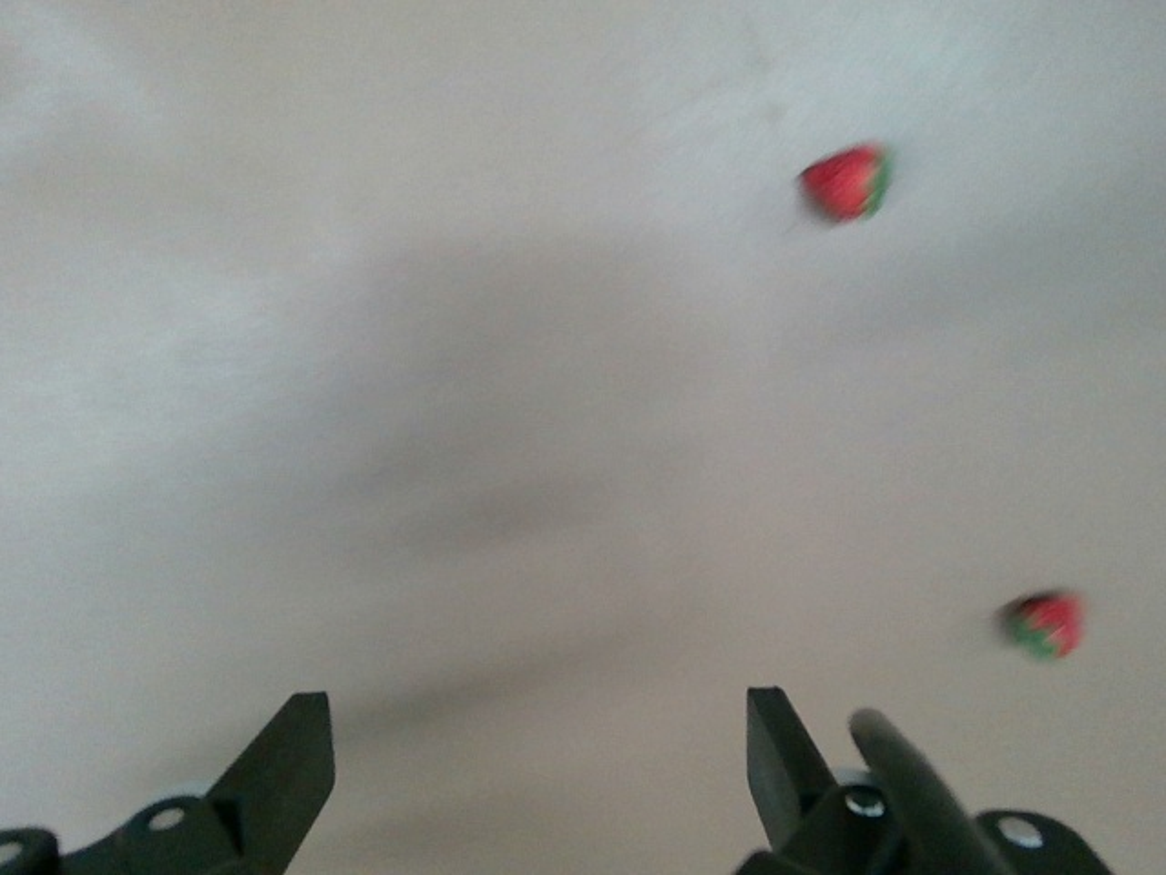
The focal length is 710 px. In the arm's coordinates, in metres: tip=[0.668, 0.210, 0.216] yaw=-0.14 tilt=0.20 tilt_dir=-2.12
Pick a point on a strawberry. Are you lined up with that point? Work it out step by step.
Strawberry: pixel (844, 183)
Where the gripper would land: (596, 429)
Gap right in the picture ~ 0.111 m
Gap up in the picture ~ 0.120 m
Picture right, in the arm's axes = (cos(yaw), sin(yaw)) = (cos(-0.14), sin(-0.14)) = (0.990, -0.140)
Picture up, in the arm's axes = (-sin(yaw), cos(yaw)) = (0.140, 0.990)
Move = gap right * picture right + gap up * picture up = 0.111 * (0.990, -0.140) + 0.120 * (0.140, 0.990) = (0.127, 0.103) m
New position = tip + move = (0.668, 0.210) + (0.127, 0.103) = (0.795, 0.313) m
Distance to move = sqrt(0.127**2 + 0.103**2) = 0.164 m
Lined up (within 0.02 m)? 0.164 >= 0.02, so no
